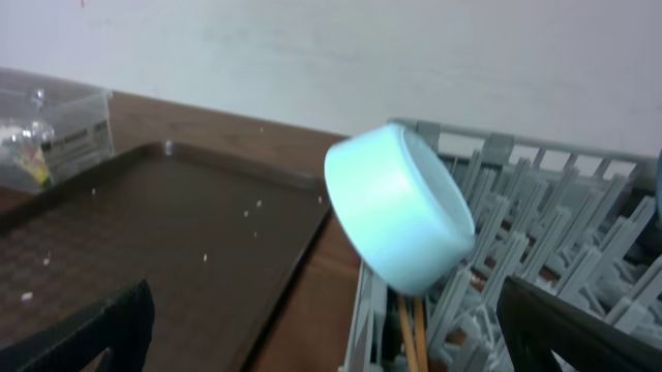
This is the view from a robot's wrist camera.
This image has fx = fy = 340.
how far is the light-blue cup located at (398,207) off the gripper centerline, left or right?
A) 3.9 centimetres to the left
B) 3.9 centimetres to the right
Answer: B
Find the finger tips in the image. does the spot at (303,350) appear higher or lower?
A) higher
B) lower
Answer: B
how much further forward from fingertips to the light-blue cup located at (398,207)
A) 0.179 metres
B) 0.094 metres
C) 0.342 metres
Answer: B
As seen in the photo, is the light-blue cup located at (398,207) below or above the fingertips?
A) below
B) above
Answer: B
